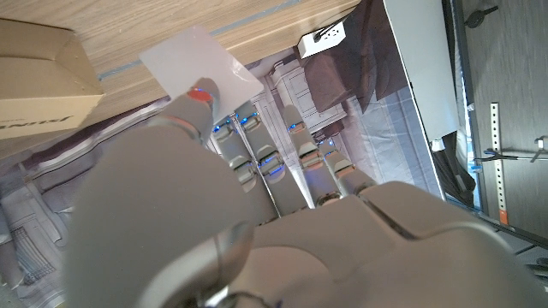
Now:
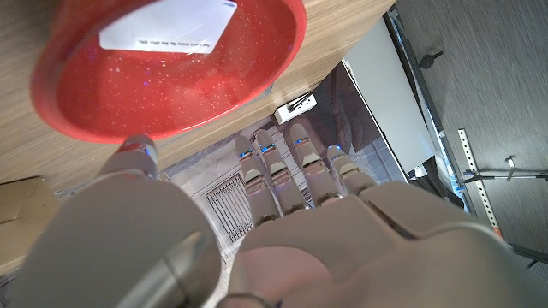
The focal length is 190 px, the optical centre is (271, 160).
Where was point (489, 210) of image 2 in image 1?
[501, 192]
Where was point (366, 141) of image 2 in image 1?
[390, 89]
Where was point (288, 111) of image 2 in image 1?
[314, 41]
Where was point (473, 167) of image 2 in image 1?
[497, 146]
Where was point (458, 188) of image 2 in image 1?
[474, 167]
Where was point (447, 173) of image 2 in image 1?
[466, 150]
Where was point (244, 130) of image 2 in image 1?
[264, 59]
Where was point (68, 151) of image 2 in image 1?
[98, 0]
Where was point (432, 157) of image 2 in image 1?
[454, 133]
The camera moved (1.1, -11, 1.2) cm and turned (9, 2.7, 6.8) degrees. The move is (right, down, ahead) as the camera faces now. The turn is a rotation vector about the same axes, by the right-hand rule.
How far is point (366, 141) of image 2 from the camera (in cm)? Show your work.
Same point in image 1: (390, 89)
Lens distortion: small, but non-square pixels can throw off triangulation
Estimated depth ≈ 77.2 cm
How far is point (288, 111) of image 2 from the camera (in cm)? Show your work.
Same point in image 1: (314, 41)
Lens distortion: small, but non-square pixels can throw off triangulation
Estimated depth ≈ 66.1 cm
